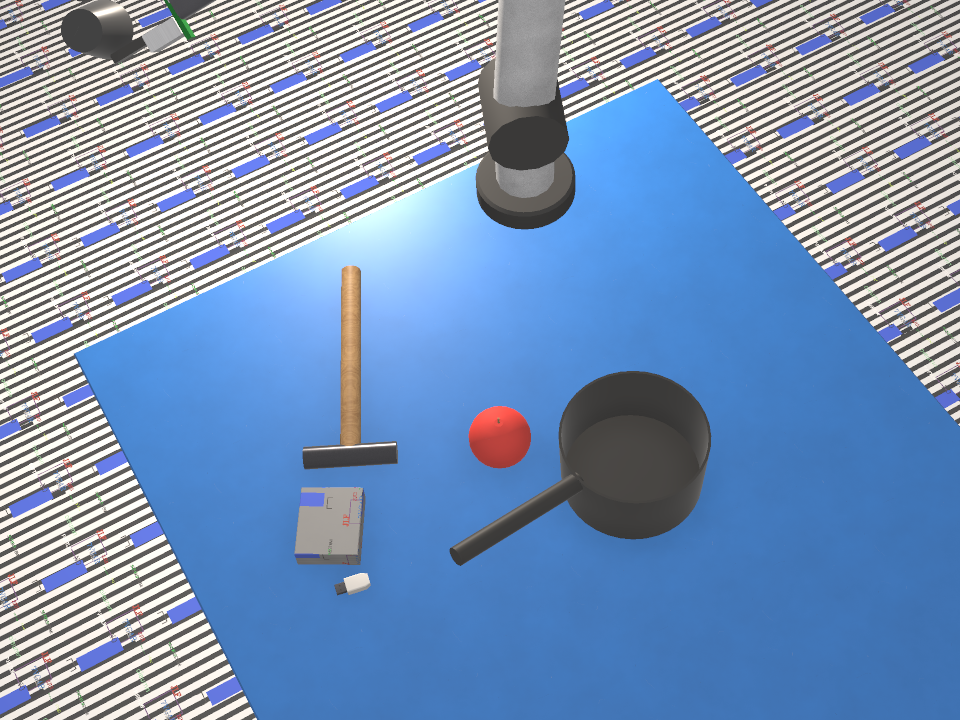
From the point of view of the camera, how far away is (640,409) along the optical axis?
180.2 cm

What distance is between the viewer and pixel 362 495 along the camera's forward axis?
1748 millimetres

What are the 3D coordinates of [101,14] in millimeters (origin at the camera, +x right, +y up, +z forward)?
(-412, 376, 1653)

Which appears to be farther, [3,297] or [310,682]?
[3,297]

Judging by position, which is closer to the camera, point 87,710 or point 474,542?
point 474,542

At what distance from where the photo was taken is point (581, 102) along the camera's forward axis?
2976 millimetres

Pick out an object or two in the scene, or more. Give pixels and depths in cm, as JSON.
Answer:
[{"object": "cup", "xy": [97, 28], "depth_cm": 164.2}, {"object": "pot", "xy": [619, 459], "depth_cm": 178.3}]

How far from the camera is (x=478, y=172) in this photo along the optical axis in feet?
6.52

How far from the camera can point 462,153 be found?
292.2 centimetres

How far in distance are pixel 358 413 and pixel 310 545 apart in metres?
0.18

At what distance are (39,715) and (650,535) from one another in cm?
113.6

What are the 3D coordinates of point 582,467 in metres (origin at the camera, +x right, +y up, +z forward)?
(0.120, -0.126, 1.780)

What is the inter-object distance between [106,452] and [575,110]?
43.70 inches

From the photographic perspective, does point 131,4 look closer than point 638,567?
No

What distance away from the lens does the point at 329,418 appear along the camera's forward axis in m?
1.84

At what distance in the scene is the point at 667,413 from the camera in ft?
5.86

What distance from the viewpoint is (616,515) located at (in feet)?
5.53

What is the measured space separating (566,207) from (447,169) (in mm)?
958
